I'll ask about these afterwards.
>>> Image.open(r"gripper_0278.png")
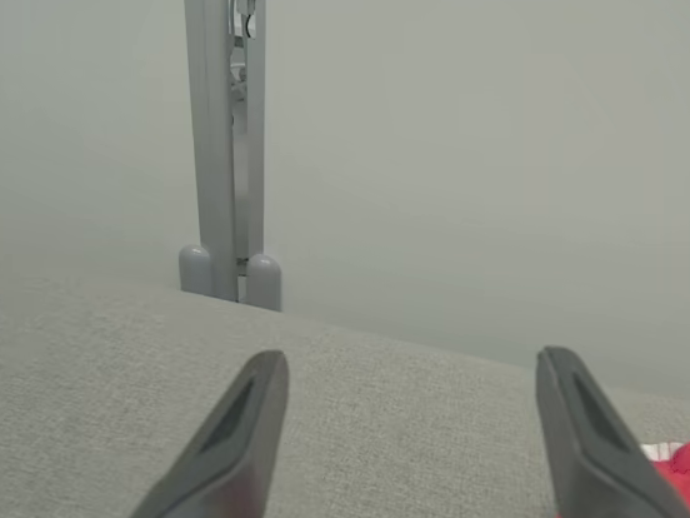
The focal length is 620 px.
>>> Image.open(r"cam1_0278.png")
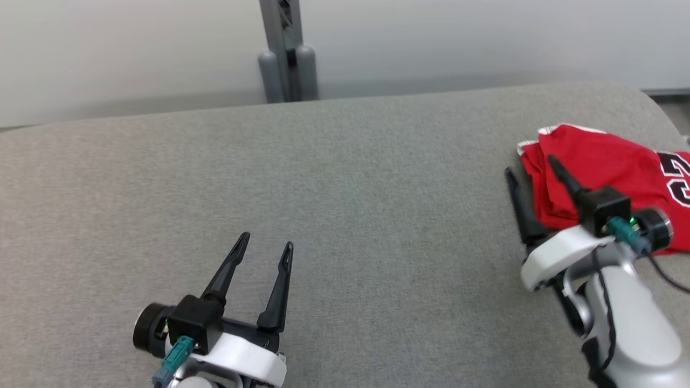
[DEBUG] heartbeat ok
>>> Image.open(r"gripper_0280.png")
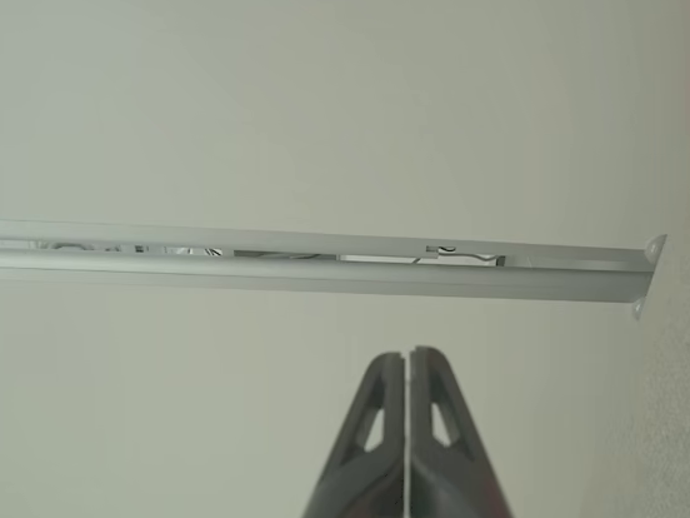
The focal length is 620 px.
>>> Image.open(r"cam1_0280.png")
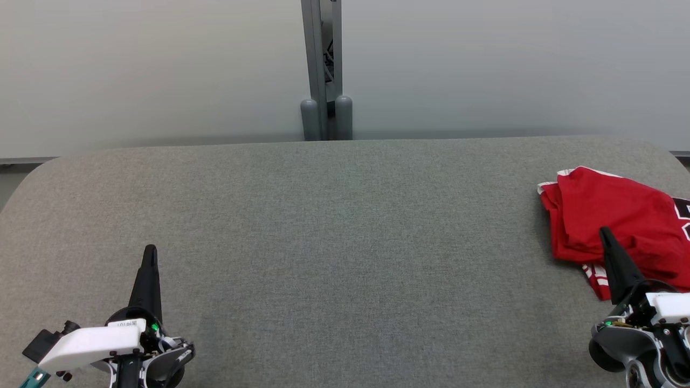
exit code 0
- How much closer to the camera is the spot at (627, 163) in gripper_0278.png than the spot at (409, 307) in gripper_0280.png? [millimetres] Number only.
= 208
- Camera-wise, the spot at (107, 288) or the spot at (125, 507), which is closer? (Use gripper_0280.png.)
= spot at (107, 288)
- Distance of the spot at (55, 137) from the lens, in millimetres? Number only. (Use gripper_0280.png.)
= 702
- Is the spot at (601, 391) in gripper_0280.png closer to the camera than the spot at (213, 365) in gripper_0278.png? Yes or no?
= no
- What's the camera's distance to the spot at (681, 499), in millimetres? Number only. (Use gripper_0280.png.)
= 291
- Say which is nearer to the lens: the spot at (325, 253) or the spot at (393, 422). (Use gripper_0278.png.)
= spot at (393, 422)
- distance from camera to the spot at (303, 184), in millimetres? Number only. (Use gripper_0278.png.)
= 652
